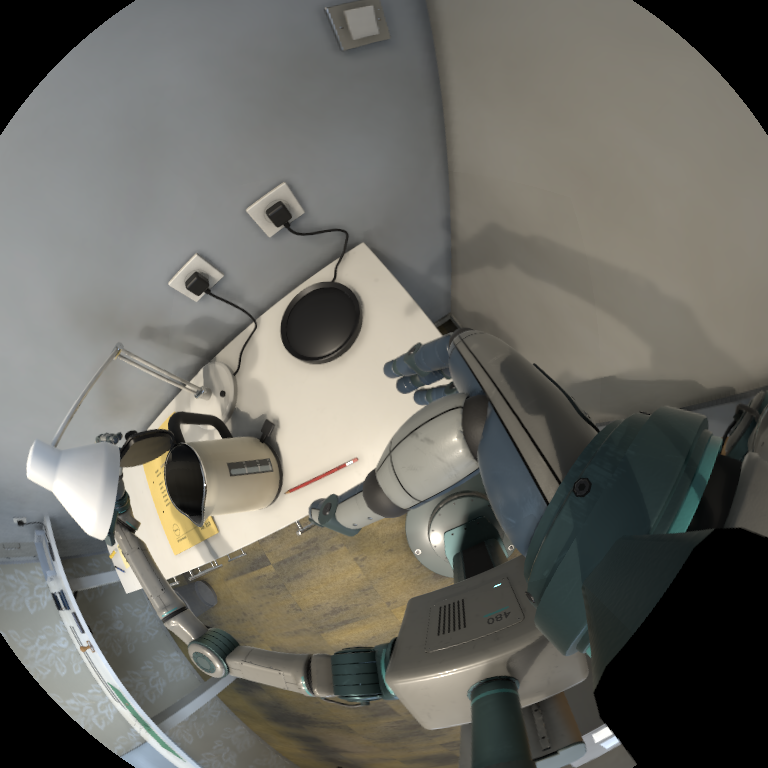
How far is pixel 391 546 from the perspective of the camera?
3.776 feet

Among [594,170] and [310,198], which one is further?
[310,198]

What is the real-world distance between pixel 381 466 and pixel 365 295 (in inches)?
19.82

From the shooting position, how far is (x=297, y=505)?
1.614 ft

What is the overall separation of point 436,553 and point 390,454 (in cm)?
113.5

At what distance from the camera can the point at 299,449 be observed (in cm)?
51.4

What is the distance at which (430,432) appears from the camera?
83 millimetres

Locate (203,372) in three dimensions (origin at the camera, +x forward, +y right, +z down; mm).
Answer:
(591, -454, -29)

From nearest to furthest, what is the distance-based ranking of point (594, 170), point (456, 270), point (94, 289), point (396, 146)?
point (594, 170) → point (94, 289) → point (396, 146) → point (456, 270)

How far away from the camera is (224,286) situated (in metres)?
0.482

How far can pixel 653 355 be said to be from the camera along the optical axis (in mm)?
301

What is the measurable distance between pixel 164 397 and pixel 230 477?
0.466 m

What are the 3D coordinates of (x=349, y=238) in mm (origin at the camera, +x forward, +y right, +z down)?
(571, -79, -335)

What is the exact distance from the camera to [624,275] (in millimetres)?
285

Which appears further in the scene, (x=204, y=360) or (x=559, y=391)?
(x=204, y=360)

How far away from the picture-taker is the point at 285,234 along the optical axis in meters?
0.468

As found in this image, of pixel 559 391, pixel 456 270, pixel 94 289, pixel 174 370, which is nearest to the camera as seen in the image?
pixel 559 391

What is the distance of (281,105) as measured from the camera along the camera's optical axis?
234 mm

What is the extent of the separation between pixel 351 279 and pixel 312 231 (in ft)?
0.448

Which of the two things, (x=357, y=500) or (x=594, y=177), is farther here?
(x=594, y=177)

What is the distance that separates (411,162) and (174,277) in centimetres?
52.5

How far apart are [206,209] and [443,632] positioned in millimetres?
746

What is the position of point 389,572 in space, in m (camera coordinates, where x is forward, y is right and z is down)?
(1.123, 0.027, 0.915)
